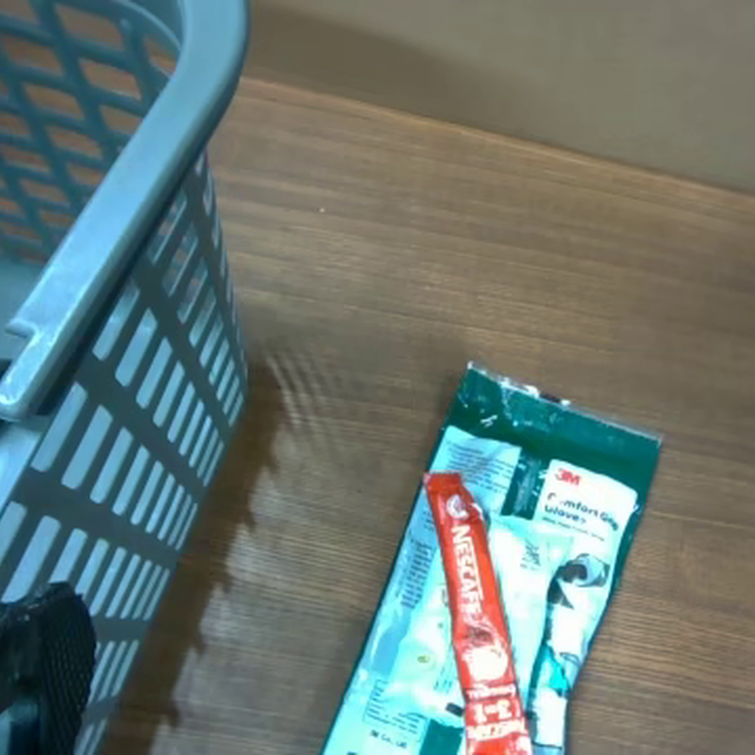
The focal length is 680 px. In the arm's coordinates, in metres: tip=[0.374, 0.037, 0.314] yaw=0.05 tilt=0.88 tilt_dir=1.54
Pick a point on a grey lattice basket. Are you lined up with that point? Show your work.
Grey lattice basket: pixel (28, 355)
Going straight down, the gripper lands at: (423, 664)
Offset right in the image ≈ -0.095 m
Offset up in the image ≈ 0.057 m
Image right, in the arm's axes = (cos(yaw), sin(yaw)) = (cos(0.05), sin(0.05)) = (0.999, 0.050)
Image up, in the arm's axes = (-sin(yaw), cos(yaw)) = (-0.050, 0.999)
Move = offset right × image right + offset up × image up = -0.095 × (0.999, 0.050) + 0.057 × (-0.050, 0.999) = (-0.098, 0.052) m
New position = tip + move = (0.374, 0.037) + (-0.098, 0.052) = (0.276, 0.089) m
Length of the move = √((-0.098)² + 0.052²) = 0.111 m
Lined up (within 0.02 m)? 0.111 ≥ 0.02, so no
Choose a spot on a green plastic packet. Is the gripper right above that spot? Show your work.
Green plastic packet: pixel (554, 464)
Going straight down, the gripper lands at: (423, 664)
Offset right in the image ≈ 0.079 m
Offset up in the image ≈ 0.119 m
Image right, in the arm's axes = (cos(yaw), sin(yaw)) = (cos(0.05), sin(0.05)) = (0.999, 0.050)
Image up, in the arm's axes = (-sin(yaw), cos(yaw)) = (-0.050, 0.999)
Move = offset right × image right + offset up × image up = 0.079 × (0.999, 0.050) + 0.119 × (-0.050, 0.999) = (0.073, 0.123) m
New position = tip + move = (0.374, 0.037) + (0.073, 0.123) = (0.447, 0.160) m
Length of the move = √(0.073² + 0.123²) = 0.143 m
Lined up (within 0.02 m)? 0.143 ≥ 0.02, so no
